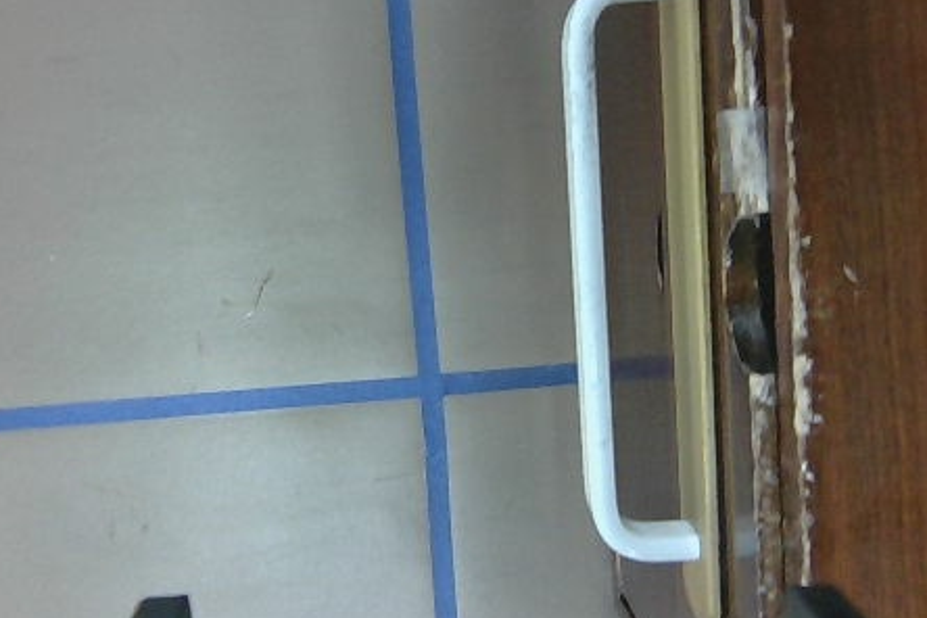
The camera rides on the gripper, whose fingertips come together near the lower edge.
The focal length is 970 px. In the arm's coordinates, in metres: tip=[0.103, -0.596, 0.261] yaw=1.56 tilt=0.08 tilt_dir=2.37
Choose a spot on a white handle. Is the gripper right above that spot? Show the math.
White handle: pixel (639, 541)
Spot straight below the gripper: (404, 362)
Offset right in the image ≈ 0.058 m
Offset up in the image ≈ -0.028 m
Image right, in the arm's axes = (cos(yaw), sin(yaw)) = (cos(1.56), sin(1.56)) = (0.011, 1.000)
Image up, in the arm's axes = (-sin(yaw), cos(yaw)) = (-1.000, 0.011)
Move = offset right * image right + offset up * image up = 0.058 * (0.011, 1.000) + (-0.028) * (-1.000, 0.011) = (0.029, 0.058) m
New position = tip + move = (0.103, -0.596) + (0.029, 0.058) = (0.132, -0.538) m
Length of the move = sqrt(0.029^2 + 0.058^2) = 0.065 m
Lined up (within 0.02 m)? 0.065 >= 0.02, so no
